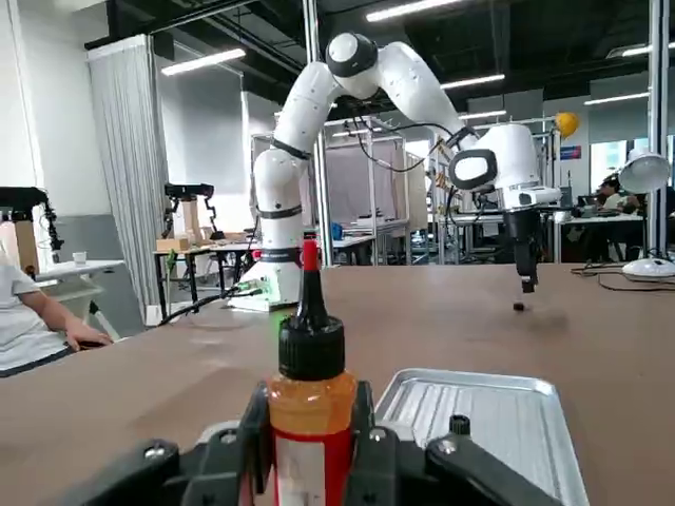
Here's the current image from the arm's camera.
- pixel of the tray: <507, 421>
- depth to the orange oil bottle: 12.5 centimetres
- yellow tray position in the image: no yellow tray visible
